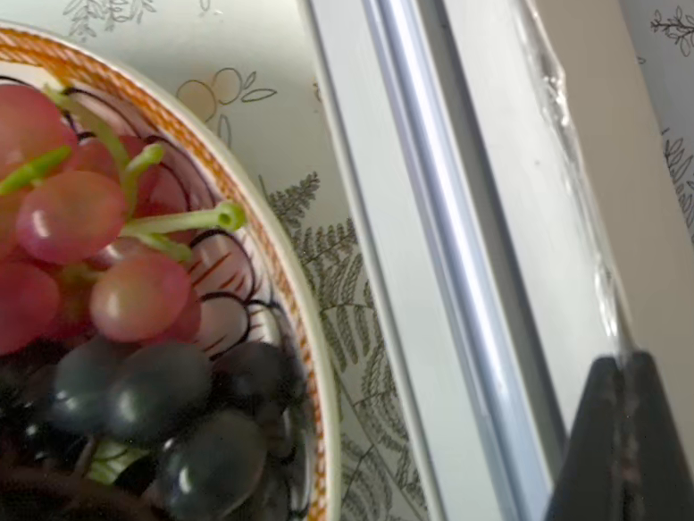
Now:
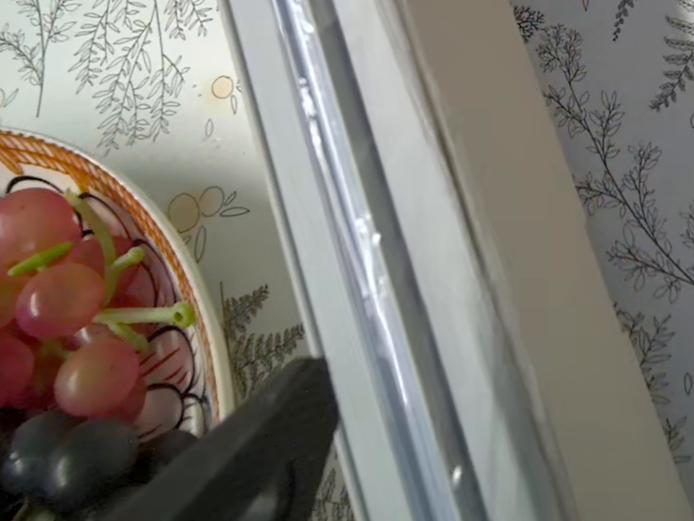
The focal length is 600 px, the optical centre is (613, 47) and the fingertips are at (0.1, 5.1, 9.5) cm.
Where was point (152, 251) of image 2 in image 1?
[172, 148]
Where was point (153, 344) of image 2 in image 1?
[196, 252]
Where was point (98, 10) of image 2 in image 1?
out of view
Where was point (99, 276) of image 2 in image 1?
[114, 183]
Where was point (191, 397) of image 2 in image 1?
[256, 303]
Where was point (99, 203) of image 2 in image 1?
[91, 98]
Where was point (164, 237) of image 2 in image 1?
[186, 128]
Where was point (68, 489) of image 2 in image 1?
[139, 423]
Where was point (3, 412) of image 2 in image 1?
[34, 347]
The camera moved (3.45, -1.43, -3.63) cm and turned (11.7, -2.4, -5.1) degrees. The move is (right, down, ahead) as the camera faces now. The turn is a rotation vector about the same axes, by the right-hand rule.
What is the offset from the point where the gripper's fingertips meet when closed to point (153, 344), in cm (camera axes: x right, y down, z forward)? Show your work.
Same point in image 1: (196, 252)
Lens distortion: small, but non-square pixels can throw off triangulation
Estimated depth ≈ 16.9 cm
Right of the camera ≈ -13.0 cm
Down from the camera ≈ 7.8 cm
From the fingertips = (right, down, depth) - fingertips = (-13.0, 7.8, 16.9) - (0.1, 5.1, 9.5) = (-13.1, 2.7, 7.4) cm
Between the fingers? no
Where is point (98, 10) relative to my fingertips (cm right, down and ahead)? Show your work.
Same point in image 1: out of view, so can't triangulate
Estimated depth ≈ 23.4 cm
Right of the camera = (x - centre x) × depth / focal length = (98 - 613) × 23.4 / 600 = -20.1 cm
Down from the camera = (y - centre y) × depth / focal length = (10 - 47) × 23.4 / 600 = -1.4 cm
From the fingertips = (right, down, depth) - fingertips = (-20.1, -1.4, 23.4) - (0.1, 5.1, 9.5) = (-20.2, -6.5, 13.9) cm
Between the fingers? no
